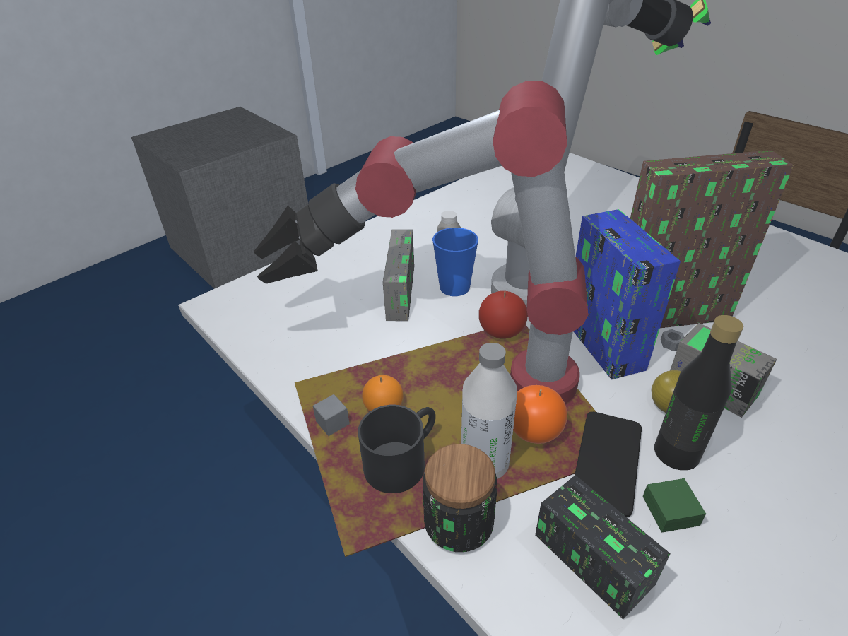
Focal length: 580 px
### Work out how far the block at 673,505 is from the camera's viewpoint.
0.706 m

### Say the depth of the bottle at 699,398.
0.694 m

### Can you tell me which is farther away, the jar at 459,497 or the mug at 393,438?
The mug

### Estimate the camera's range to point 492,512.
0.668 m

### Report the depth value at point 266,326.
1.029 m

